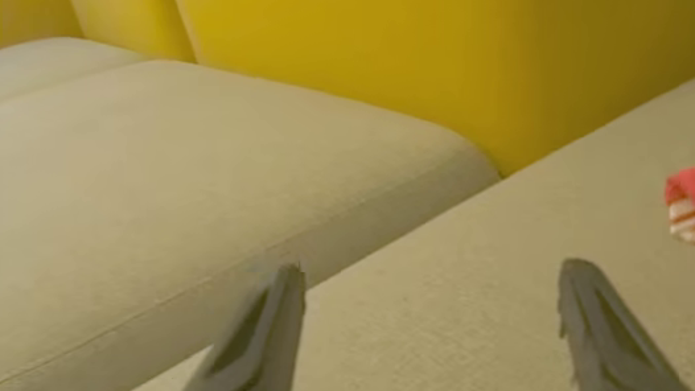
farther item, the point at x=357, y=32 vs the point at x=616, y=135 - the point at x=357, y=32
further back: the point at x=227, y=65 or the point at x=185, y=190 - the point at x=227, y=65
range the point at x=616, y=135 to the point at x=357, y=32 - 48.5 centimetres
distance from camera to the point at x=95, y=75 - 133.9 centimetres
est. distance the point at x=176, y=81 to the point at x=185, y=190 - 53.2 centimetres
